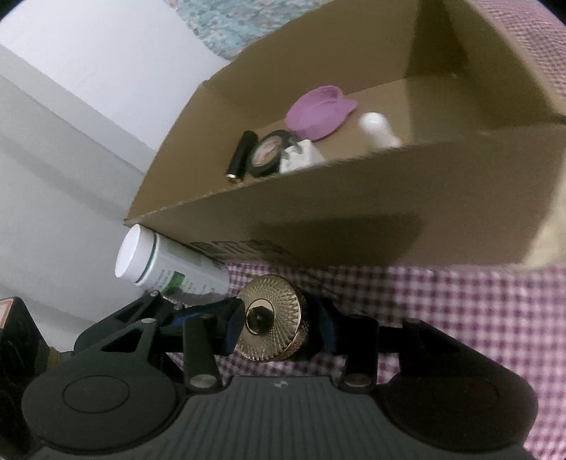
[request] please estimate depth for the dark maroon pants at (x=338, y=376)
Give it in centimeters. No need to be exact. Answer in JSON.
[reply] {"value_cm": null}
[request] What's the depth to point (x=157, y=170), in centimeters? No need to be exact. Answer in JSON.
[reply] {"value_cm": 25}
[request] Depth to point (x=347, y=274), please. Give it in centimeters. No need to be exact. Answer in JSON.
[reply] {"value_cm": 18}
